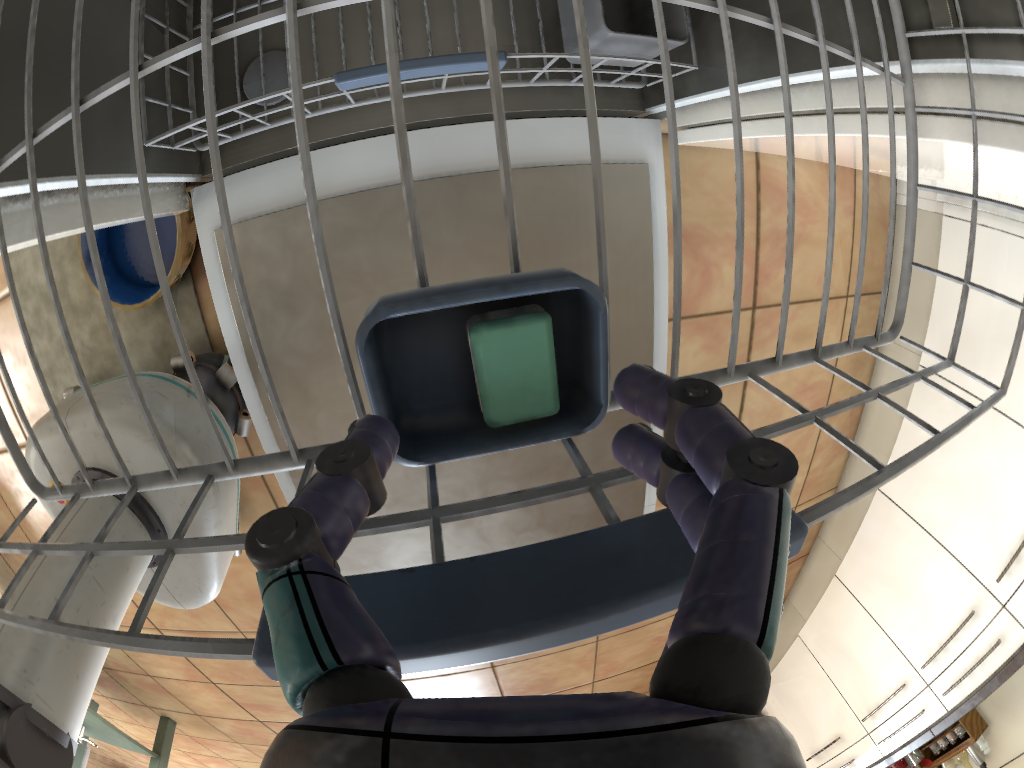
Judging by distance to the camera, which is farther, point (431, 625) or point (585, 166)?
point (585, 166)

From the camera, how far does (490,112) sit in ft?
1.401

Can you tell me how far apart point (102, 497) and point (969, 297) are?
160.9cm

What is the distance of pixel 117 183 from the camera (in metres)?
0.241

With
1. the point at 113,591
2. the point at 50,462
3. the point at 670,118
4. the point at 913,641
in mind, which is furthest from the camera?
the point at 913,641

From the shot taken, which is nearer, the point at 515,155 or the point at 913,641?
the point at 515,155

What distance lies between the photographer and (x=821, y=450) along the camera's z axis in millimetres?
1040

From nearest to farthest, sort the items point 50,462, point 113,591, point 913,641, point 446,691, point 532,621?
point 532,621 < point 113,591 < point 50,462 < point 913,641 < point 446,691

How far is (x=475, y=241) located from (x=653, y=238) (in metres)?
0.233

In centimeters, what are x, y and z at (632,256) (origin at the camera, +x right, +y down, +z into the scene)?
(15.5, -16.4, 52.3)

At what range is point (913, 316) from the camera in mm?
786

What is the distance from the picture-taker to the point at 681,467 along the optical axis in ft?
0.259

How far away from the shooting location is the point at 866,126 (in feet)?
0.427

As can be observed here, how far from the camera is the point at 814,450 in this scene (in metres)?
1.030

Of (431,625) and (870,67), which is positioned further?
(870,67)

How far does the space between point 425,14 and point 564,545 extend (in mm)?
490

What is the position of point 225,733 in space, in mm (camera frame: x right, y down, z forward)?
(-1321, 1611, 1200)

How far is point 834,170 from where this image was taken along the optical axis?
0.452 ft

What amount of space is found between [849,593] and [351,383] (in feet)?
5.332

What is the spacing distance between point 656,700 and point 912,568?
4.662ft

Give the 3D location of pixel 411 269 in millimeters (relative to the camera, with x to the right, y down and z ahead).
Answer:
(-116, -133, 478)

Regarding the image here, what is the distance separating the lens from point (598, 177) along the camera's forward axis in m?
0.125

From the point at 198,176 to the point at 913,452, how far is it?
25.05 inches
